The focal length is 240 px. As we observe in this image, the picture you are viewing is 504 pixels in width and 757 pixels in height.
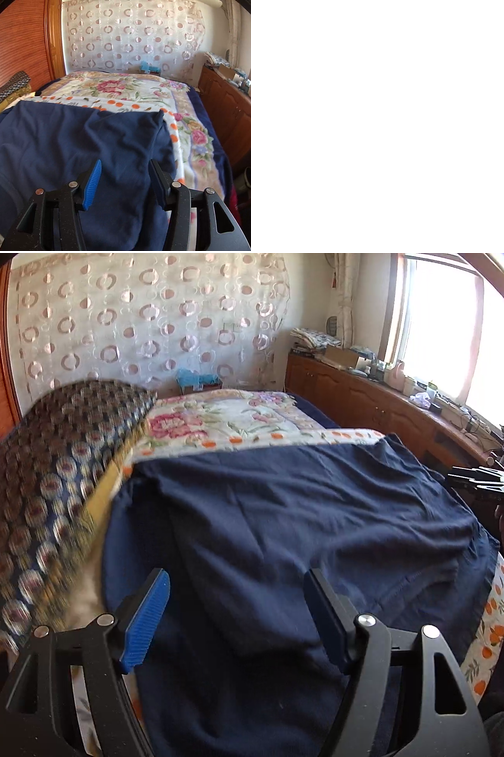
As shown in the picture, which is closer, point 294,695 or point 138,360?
point 294,695

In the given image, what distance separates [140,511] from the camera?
0.21 meters

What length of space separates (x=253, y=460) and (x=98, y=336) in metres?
1.87

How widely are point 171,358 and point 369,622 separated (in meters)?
2.05

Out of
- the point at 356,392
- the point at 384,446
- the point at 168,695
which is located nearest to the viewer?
the point at 168,695

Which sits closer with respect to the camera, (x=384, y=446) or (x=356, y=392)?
(x=384, y=446)

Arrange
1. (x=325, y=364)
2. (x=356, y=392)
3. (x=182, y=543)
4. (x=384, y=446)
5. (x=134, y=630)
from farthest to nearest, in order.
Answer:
(x=325, y=364) > (x=356, y=392) > (x=384, y=446) > (x=182, y=543) > (x=134, y=630)

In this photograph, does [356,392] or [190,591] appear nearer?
[190,591]

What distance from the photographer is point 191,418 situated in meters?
1.01

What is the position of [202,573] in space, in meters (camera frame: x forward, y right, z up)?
(0.168, -0.036, -0.050)

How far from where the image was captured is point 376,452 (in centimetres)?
36.1

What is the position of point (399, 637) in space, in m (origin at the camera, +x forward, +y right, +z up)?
(0.065, 0.055, -0.047)

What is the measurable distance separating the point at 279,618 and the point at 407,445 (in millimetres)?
1479

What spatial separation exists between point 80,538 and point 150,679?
0.359 feet

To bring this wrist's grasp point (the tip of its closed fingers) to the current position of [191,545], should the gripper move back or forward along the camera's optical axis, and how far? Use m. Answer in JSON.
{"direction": "forward", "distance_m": 0.055}

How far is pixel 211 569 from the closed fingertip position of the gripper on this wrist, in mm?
46

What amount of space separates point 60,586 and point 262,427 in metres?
1.00

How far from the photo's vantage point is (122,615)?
7.1cm

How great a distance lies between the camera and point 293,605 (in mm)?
159

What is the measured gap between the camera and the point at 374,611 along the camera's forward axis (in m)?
0.17

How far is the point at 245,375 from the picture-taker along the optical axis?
1.90m

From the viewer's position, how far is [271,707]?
0.372ft

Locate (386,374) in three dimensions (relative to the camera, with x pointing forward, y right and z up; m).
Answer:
(1.437, 1.048, 1.010)

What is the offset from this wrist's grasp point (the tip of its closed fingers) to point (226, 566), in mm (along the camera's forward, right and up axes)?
(44, -10, -6)

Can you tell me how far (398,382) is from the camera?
1328mm

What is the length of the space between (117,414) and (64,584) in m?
0.16

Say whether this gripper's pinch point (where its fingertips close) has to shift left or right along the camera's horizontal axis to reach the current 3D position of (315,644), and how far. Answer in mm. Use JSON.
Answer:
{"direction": "right", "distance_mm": 53}
